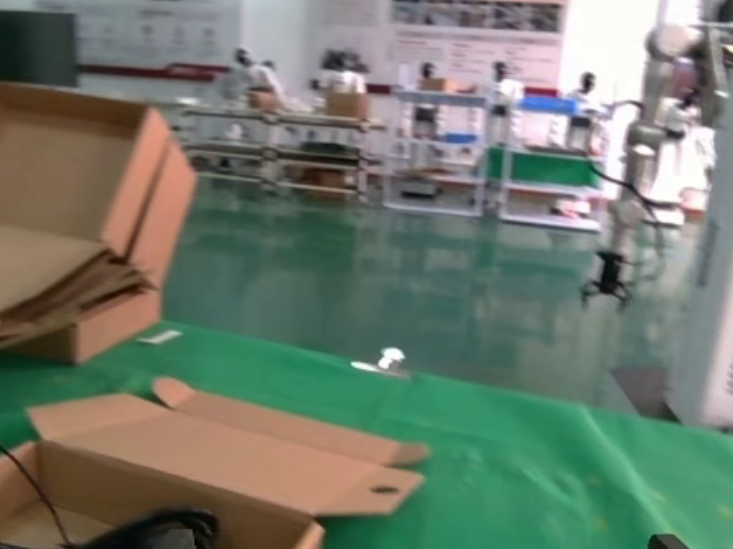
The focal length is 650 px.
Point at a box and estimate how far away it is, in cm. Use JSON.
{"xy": [340, 104], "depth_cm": 561.8}
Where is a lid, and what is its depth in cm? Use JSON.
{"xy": [262, 467], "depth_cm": 53.7}
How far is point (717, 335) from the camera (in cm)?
150.0
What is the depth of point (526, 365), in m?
2.792
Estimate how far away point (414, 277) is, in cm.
387.2
